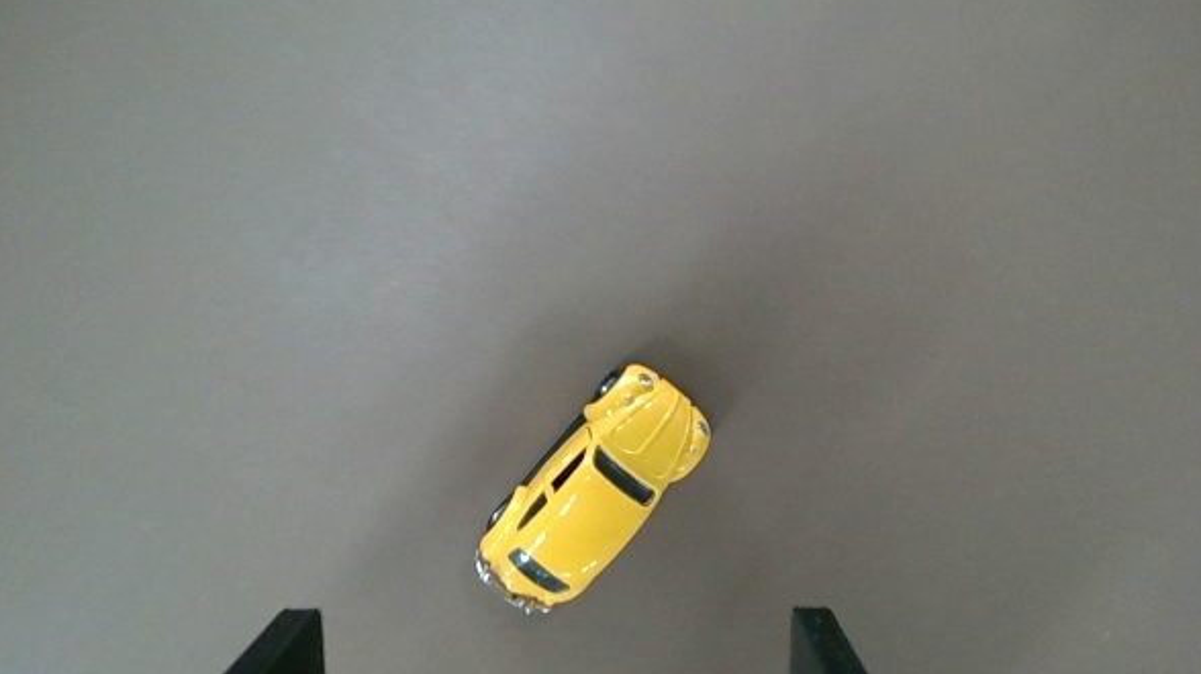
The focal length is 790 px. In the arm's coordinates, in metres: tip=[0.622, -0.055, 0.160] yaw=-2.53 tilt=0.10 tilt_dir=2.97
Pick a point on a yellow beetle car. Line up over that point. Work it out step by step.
Yellow beetle car: at (593, 487)
Spot straight below the gripper: (556, 413)
Gap right in the image ≈ 0.013 m
Gap up in the image ≈ -0.019 m
Image right, in the arm's axes = (cos(yaw), sin(yaw)) = (cos(-2.53), sin(-2.53)) = (-0.819, -0.574)
Image up, in the arm's axes = (-sin(yaw), cos(yaw)) = (0.574, -0.819)
Move = gap right · image right + gap up · image up = 0.013 · (-0.819, -0.574) + (-0.019) · (0.574, -0.819) = (-0.022, 0.008) m
New position = tip + move = (0.622, -0.055) + (-0.022, 0.008) = (0.600, -0.047) m
Distance to move = √((-0.022)² + 0.008²) = 0.023 m
Lined up to begin with (within 0.02 m)? 0.023 ≥ 0.02, so no
